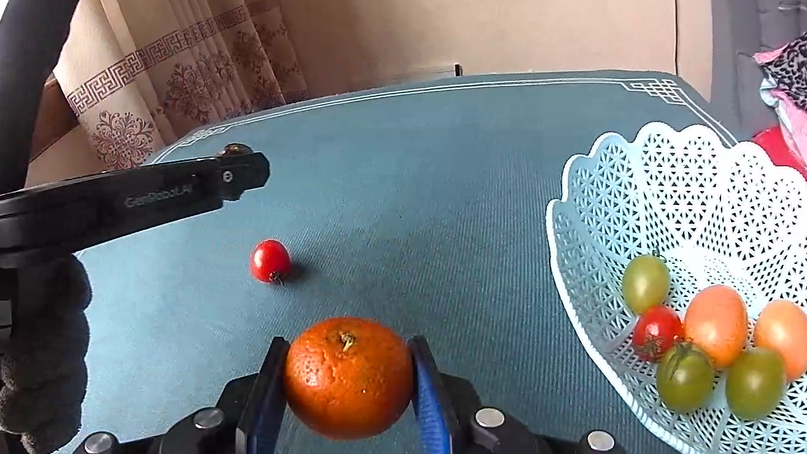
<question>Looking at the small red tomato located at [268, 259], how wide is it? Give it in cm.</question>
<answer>2.8cm</answer>
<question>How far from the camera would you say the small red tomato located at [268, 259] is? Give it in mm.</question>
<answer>248mm</answer>
